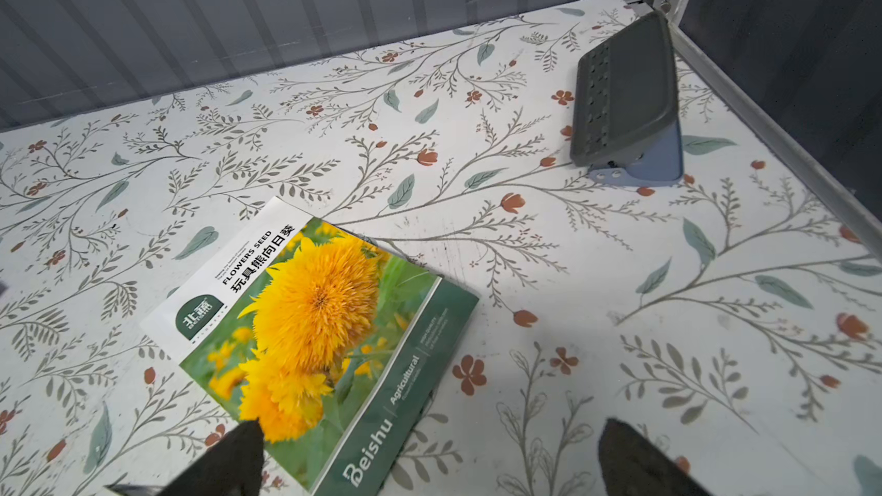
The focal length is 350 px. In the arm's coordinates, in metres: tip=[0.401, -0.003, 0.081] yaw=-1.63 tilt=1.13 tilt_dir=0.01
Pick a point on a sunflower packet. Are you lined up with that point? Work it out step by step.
Sunflower packet: at (312, 328)
Spot straight below the gripper: (459, 475)
Gap right in the picture ≈ -0.081 m
Gap up in the picture ≈ 0.066 m
Picture right, in the arm's axes = (cos(yaw), sin(yaw)) = (cos(-1.63), sin(-1.63)) = (-0.059, -0.998)
Picture up, in the arm's axes = (-sin(yaw), cos(yaw)) = (0.998, -0.059)
Move = gap right × picture right + gap up × picture up = -0.081 × (-0.059, -0.998) + 0.066 × (0.998, -0.059) = (0.071, 0.077) m
Goal = tip + move = (0.401, -0.003) + (0.071, 0.077) = (0.472, 0.074) m
Length of the move = √(0.071² + 0.077²) = 0.105 m
Lined up (within 0.02 m)? 0.105 ≥ 0.02, so no
